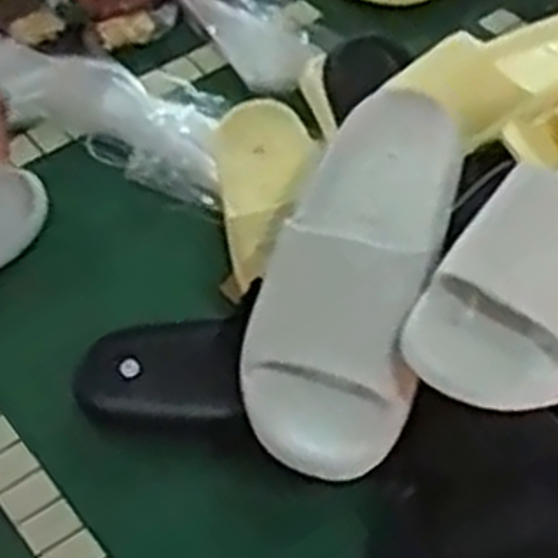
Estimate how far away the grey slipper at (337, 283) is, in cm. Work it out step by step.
Edge pixels: (386, 87), (306, 477)
Actual size across the line of sight ≈ 25.6 cm
Size in the image = √((386 - 306)² + (477 - 87)²) = 398 px
Focal length ≈ 1160 px
Distance from the camera = focal length × actual size / size in the image = 1160 × 25.6 / 398 = 74.6 cm
